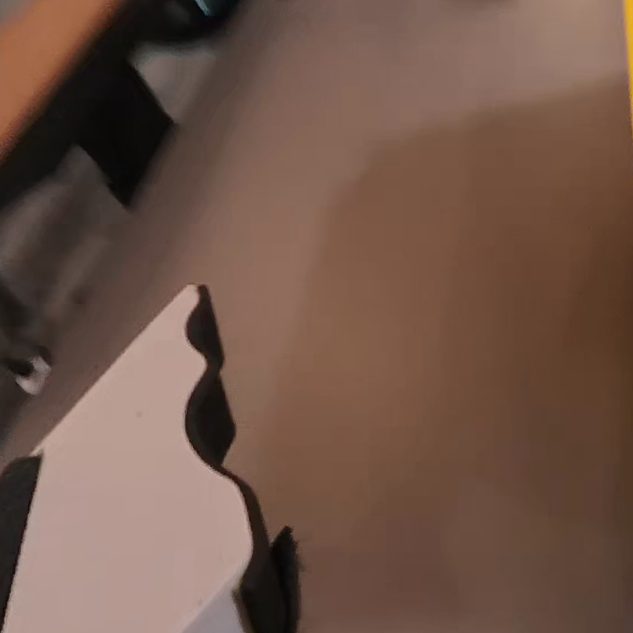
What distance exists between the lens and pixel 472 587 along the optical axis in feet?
0.709

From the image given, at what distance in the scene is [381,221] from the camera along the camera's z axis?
1.140 feet

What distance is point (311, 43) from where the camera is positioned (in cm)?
48.3

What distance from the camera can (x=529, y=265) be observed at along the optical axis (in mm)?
292

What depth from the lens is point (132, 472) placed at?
0.089 meters

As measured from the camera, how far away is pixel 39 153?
40.3cm

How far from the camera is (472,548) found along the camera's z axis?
224 mm

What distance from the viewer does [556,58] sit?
14.93 inches

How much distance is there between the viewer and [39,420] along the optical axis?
34.8cm
